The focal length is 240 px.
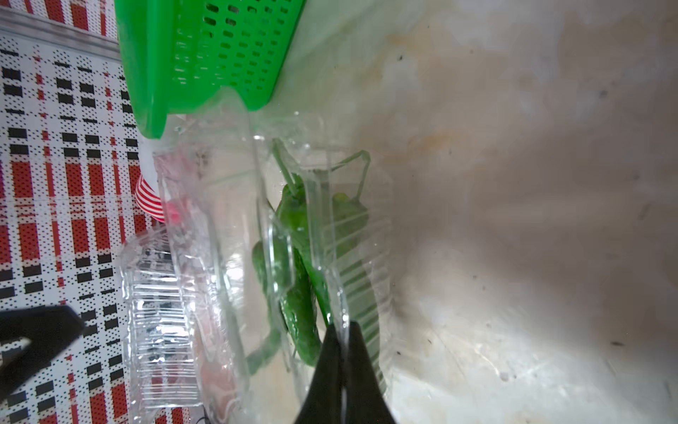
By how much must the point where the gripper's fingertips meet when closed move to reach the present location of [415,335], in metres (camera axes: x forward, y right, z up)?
(0.047, 0.045, -0.020)

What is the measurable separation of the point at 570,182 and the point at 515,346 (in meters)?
0.069

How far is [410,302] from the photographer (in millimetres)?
143

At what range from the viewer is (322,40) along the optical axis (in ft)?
0.580

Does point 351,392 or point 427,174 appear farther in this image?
point 427,174

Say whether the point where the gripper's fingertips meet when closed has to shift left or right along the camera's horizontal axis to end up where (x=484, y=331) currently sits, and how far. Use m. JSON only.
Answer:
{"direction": "right", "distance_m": 0.069}

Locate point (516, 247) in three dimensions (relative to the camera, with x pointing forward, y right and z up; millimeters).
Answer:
(102, 76, -16)

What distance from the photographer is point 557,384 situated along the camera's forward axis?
0.096 m

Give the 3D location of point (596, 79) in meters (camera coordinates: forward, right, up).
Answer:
(0.082, 0.089, 0.042)

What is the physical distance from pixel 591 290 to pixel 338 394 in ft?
0.321

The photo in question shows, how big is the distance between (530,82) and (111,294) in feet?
2.634

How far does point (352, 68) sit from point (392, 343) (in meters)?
0.171

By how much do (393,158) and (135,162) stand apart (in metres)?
0.727

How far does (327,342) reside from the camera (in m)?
0.081

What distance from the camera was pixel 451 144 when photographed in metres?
0.117

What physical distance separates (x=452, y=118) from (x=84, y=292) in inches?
30.45

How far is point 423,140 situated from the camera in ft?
0.415

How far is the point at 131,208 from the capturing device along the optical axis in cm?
59.3

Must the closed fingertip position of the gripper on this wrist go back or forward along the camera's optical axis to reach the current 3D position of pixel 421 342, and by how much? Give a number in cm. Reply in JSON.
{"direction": "forward", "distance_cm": 4.4}

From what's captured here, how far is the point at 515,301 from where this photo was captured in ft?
0.343

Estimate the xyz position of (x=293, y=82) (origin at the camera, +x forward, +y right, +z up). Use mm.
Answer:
(206, -40, 102)

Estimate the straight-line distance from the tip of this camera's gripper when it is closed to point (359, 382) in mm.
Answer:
31

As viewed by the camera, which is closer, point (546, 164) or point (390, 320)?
point (546, 164)

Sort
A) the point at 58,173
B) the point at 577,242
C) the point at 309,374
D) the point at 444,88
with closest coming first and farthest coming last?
the point at 577,242 → the point at 444,88 → the point at 309,374 → the point at 58,173

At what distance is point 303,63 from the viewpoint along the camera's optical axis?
0.194m

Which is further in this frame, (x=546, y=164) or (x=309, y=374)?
(x=309, y=374)

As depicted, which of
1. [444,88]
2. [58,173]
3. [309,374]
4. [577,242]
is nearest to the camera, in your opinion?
[577,242]
